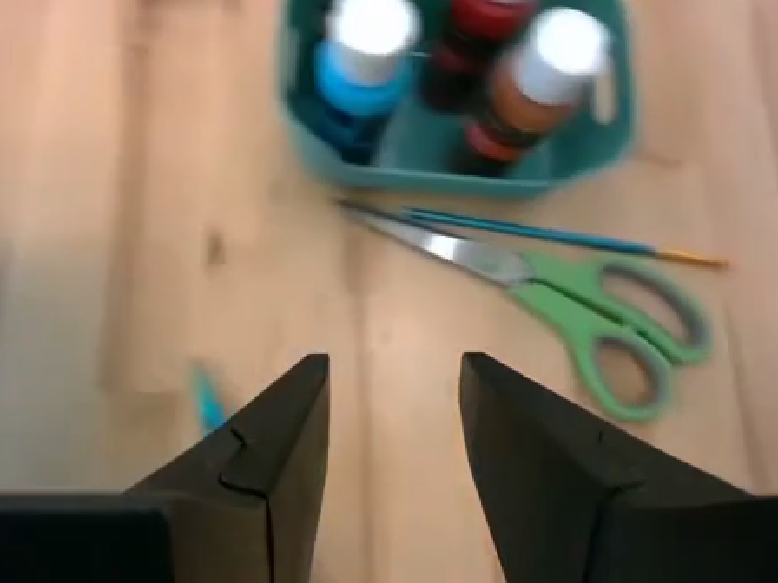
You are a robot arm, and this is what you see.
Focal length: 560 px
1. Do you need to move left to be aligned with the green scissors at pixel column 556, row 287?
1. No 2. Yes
1.
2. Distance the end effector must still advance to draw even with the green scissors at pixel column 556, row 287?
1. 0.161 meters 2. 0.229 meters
1.
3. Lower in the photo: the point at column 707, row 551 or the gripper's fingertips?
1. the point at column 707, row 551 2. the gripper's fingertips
1.
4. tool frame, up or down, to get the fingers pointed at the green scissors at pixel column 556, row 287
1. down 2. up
1.
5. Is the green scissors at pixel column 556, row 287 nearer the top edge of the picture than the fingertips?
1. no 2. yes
2.
